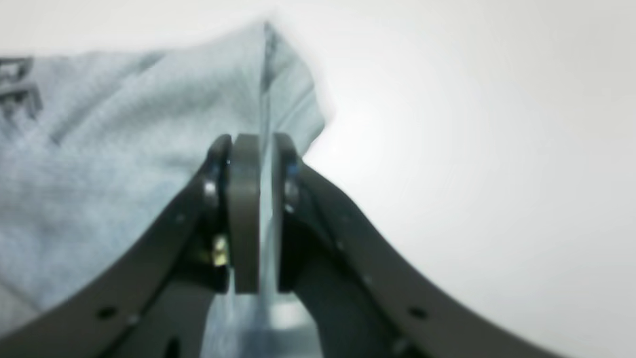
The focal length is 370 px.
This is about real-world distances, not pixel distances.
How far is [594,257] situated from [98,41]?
294 millimetres

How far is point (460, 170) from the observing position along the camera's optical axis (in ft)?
0.64

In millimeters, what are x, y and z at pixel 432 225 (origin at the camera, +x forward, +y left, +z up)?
(192, -57, -23)

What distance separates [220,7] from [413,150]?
13.7cm

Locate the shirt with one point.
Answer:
(53,176)

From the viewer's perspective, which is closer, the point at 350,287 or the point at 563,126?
the point at 350,287

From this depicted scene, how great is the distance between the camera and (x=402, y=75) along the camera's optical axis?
0.665 ft

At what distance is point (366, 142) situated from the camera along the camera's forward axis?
0.20 meters

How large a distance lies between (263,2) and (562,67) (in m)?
0.16

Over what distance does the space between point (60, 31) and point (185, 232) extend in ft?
0.74

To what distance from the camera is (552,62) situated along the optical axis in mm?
196

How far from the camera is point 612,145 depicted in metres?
0.19

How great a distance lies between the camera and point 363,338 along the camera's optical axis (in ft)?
0.21

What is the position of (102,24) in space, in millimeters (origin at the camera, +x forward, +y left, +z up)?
(221, 135, 96)

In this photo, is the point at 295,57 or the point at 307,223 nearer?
the point at 307,223

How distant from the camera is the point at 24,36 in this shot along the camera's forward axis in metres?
0.23

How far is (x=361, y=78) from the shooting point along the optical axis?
0.672 feet
